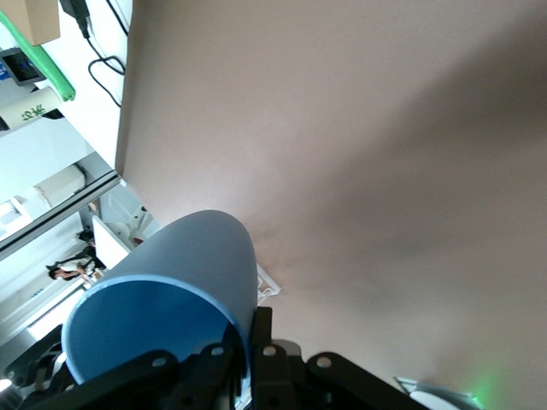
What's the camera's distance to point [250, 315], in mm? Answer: Roughly 141 mm.
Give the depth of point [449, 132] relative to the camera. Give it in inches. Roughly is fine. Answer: Close to 14 in.
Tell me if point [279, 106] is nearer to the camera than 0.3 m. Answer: No
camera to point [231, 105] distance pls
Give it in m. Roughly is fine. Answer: Its depth is about 0.55 m.
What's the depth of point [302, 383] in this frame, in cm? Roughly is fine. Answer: Point [302, 383] sits about 11 cm away.
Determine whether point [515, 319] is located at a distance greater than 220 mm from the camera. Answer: Yes
